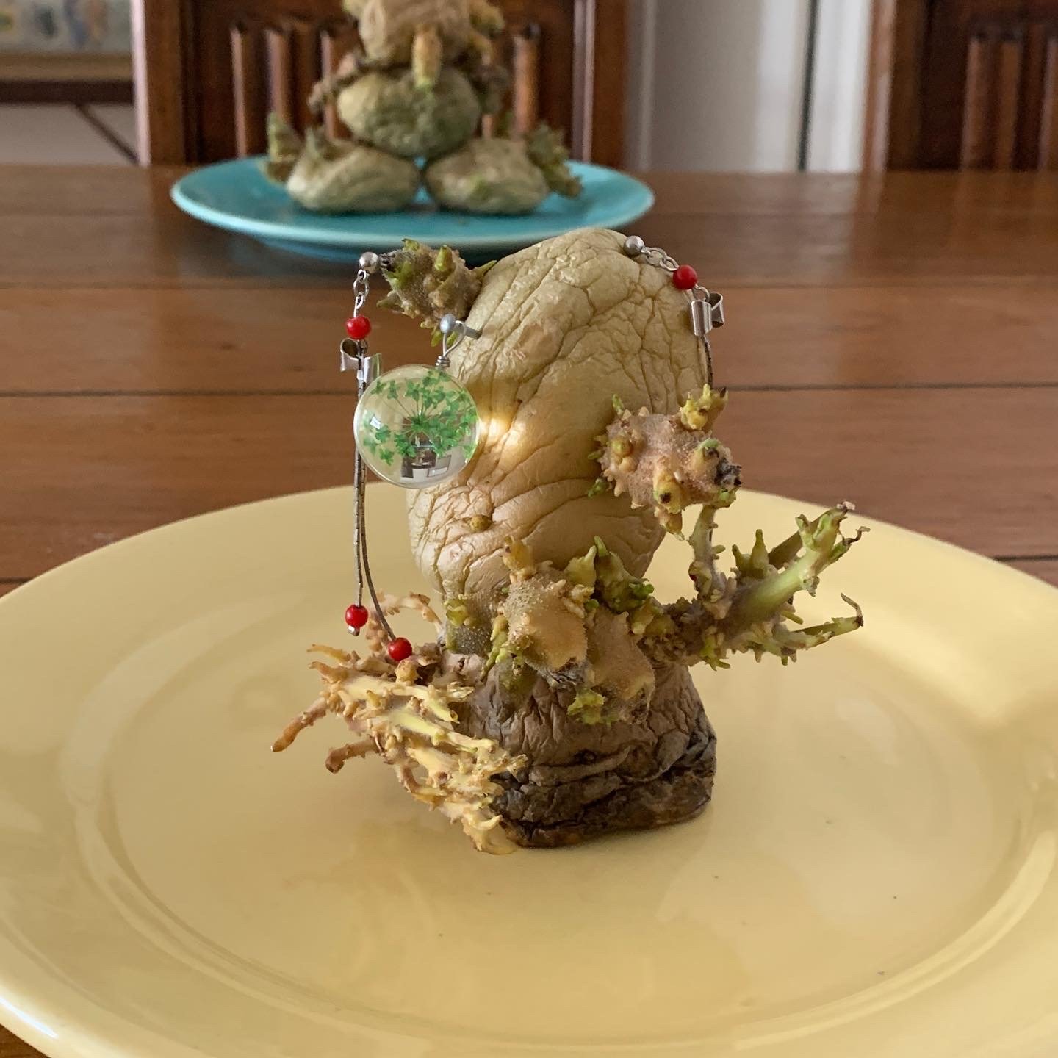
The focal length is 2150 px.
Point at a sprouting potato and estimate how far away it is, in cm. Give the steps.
Location: (572, 560)
Opposite edges: (551, 843), (594, 230)
Size in pixels = √((594 - 551)² + (843 - 230)²) = 615 px
True size ≈ 12.8 cm
Distance from the camera = focal length · true size / size in pixels = 2150 · 12.8 / 615 = 44.7 cm
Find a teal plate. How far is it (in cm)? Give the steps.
Location: (384, 230)
Opposite edges: (173, 200), (638, 217)
Size in pixels = √((638 - 173)² + (217 - 200)²) = 465 px
True size ≈ 20.5 cm
Distance from the camera = focal length · true size / size in pixels = 2150 · 20.5 / 465 = 94.8 cm
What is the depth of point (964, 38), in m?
1.230
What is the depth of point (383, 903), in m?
0.436
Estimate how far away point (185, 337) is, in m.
0.798
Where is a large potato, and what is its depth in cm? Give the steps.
Location: (555, 408)
Opposite edges: (478, 591), (621, 236)
Size in pixels = √((621 - 478)² + (591 - 236)²) = 383 px
True size ≈ 7.9 cm
Distance from the camera = focal length · true size / size in pixels = 2150 · 7.9 / 383 = 44.3 cm
